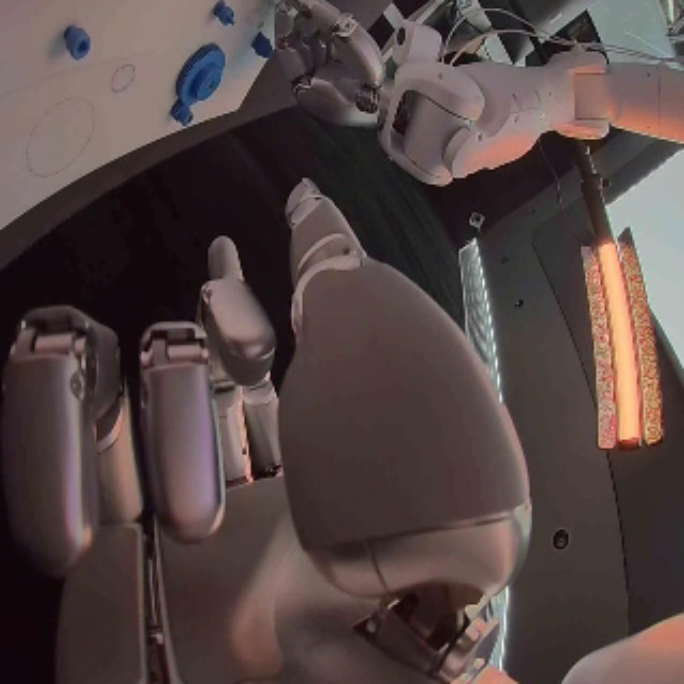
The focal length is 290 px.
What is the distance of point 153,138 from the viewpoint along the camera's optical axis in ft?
0.785

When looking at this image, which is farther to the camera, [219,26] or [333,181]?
[333,181]

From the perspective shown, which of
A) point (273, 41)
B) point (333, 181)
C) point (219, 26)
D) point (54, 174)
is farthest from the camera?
point (333, 181)

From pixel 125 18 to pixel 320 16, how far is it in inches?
6.39

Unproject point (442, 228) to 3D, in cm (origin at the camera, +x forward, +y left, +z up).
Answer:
(264.1, -99.4, 85.8)

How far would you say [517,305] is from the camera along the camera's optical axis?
1.837m

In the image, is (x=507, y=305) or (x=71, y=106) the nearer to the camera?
(x=71, y=106)

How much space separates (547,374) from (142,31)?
6.059 ft

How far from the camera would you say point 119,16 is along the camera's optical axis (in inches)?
3.77

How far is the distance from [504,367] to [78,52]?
1.957 meters

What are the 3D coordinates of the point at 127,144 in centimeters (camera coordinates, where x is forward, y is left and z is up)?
(20.8, 21.2, 15.7)

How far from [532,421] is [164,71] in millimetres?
1720

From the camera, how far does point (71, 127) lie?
127 millimetres

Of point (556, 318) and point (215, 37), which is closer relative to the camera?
point (215, 37)

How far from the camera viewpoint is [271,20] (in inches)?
9.62

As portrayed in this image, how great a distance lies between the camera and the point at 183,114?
0.237 metres

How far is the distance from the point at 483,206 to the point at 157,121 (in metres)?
2.930

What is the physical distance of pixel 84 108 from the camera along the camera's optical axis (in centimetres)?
12.7

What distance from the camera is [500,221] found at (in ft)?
8.329

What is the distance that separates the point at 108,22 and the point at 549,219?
2.785 m

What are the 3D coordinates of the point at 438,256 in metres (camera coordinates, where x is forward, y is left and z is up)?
(2.266, -0.798, 0.545)

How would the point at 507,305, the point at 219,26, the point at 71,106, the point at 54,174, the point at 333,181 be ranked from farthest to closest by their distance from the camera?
the point at 507,305 > the point at 333,181 > the point at 219,26 > the point at 54,174 > the point at 71,106

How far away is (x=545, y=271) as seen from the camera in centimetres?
179.1
